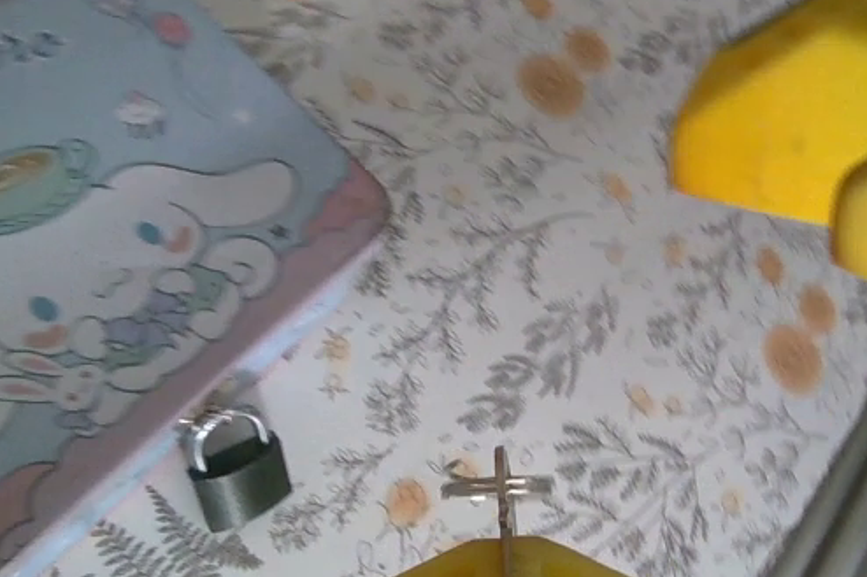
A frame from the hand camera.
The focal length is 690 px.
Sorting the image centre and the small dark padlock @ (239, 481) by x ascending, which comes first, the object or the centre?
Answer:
the object
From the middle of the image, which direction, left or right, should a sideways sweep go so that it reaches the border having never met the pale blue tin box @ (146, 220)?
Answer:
right
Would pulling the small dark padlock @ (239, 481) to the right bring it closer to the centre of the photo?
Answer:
yes
